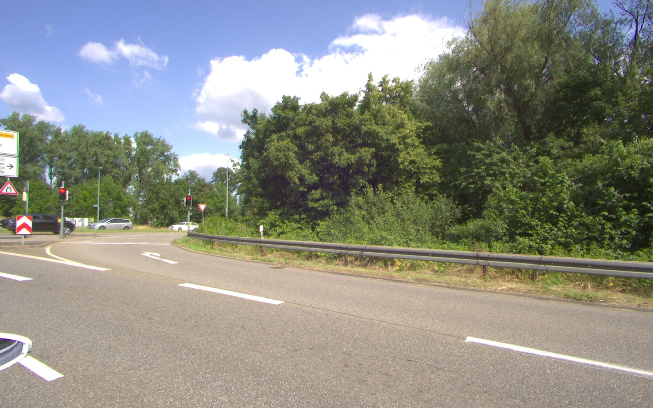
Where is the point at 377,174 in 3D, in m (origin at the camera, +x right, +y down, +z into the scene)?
(3.71, -2.53, 24.70)

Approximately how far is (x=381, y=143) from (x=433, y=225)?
6311 mm

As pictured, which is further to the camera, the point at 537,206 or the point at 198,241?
the point at 198,241

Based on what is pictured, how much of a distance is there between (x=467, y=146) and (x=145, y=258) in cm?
2658

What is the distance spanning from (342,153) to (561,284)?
14963 millimetres

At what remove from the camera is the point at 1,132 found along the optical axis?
60.0ft

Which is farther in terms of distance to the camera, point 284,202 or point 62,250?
point 284,202

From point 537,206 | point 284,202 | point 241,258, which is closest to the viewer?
point 537,206

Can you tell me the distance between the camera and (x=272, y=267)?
10.9 meters

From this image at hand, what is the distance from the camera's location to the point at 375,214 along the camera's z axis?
57.7 feet

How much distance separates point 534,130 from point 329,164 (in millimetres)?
13992

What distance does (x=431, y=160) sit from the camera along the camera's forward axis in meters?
23.5

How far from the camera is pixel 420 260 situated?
29.1ft

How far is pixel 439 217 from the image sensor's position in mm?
19245

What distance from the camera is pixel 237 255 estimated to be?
13146 mm

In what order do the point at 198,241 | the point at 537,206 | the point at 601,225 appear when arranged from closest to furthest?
the point at 601,225 < the point at 537,206 < the point at 198,241

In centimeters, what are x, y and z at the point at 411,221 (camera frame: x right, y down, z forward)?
(431, 57, 1702)

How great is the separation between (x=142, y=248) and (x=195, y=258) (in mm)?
5255

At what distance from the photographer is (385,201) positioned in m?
17.7

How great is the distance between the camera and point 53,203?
2910 inches

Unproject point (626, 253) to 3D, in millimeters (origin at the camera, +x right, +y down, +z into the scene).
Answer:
(8429, 1172, 9378)

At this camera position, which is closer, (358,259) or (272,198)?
(358,259)

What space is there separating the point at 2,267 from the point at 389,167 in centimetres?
2044
